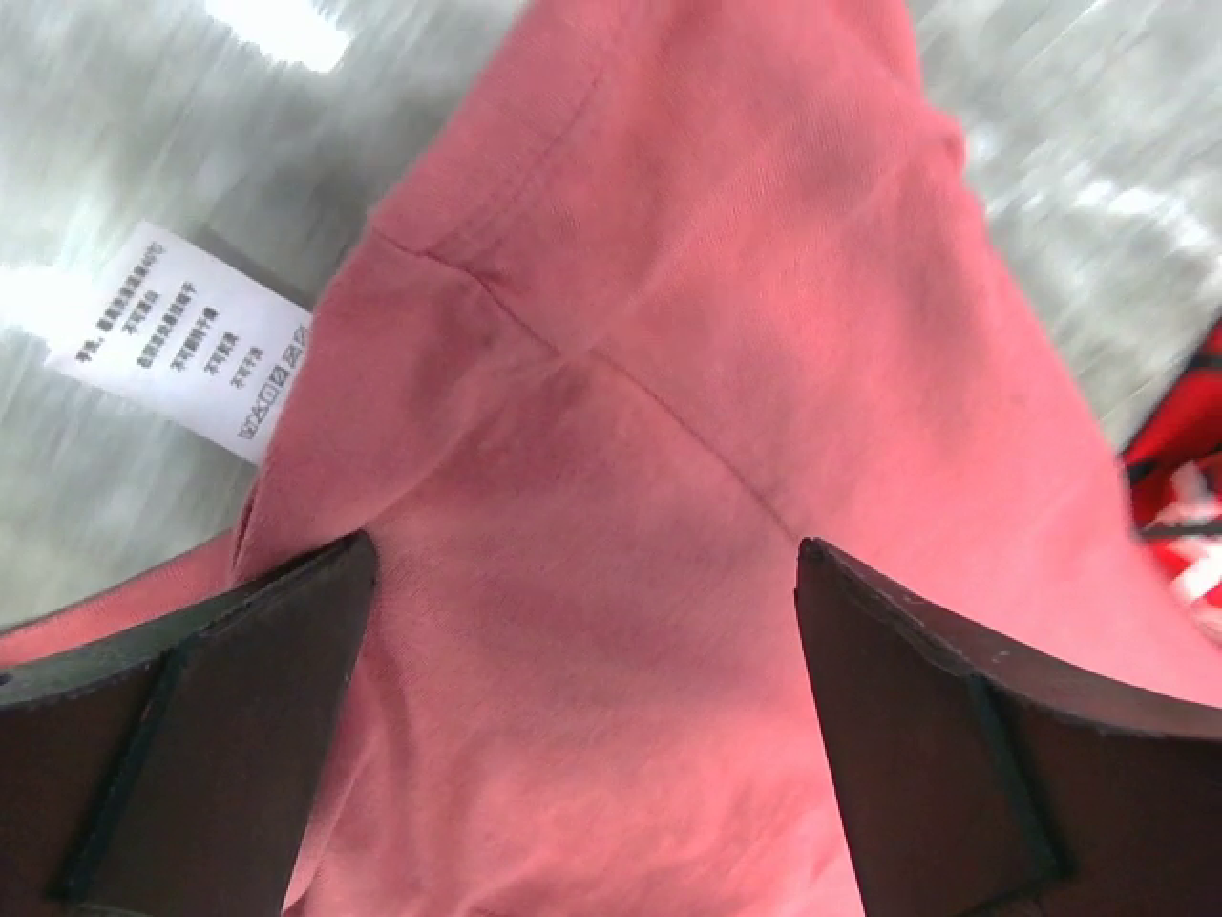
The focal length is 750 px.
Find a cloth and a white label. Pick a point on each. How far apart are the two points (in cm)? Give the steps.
Cloth: pixel (680, 316), depth: about 14.7 cm
White label: pixel (184, 339), depth: about 12.9 cm
Difference in the image plane: about 8.8 cm
Depth difference = 14.7 - 12.9 = 1.8 cm
Straight-line distance = sqrt(difference in the image plane^2 + depth difference^2) = sqrt(8.8^2 + 1.8^2) = 9.0 cm
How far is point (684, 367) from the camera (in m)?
0.15
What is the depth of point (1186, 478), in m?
0.18
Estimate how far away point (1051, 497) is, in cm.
18.9
